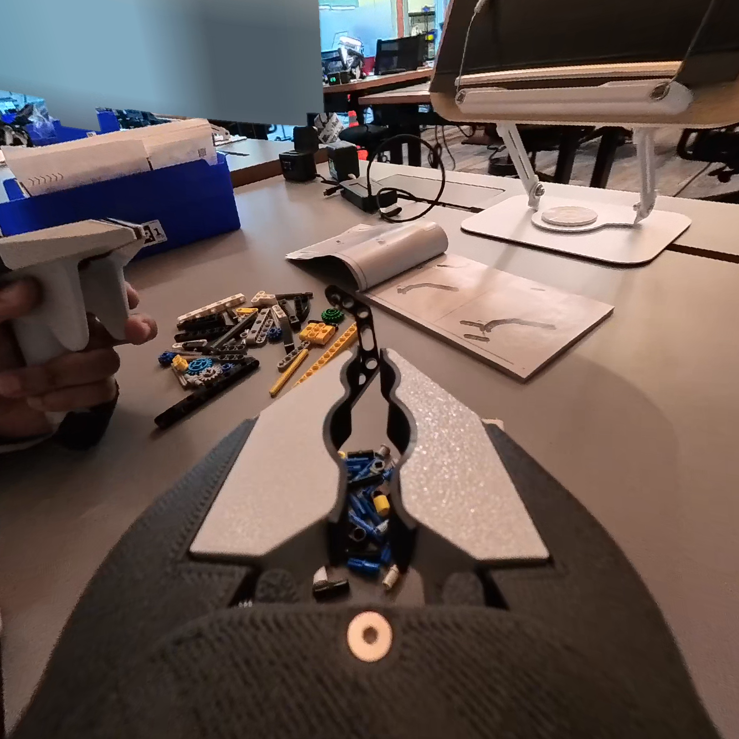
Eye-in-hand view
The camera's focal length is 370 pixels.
Would you say the black angled beam at (366,309) is behind the surface at (395,289), depth-wise, from the camera's view?
no

Along the viewing direction, how far away is the surface at (704,319) (inches)? Just the number.
11.3

Which one is less deep in the scene, the surface at (250,479) or the surface at (648,283)?
surface at (250,479)

For this image, determine the depth of the surface at (255,265). Answer in inches. Just the number.
18.9

Please report the distance between the lens and the surface at (27,543). Answer in inches. Just the number.
8.0

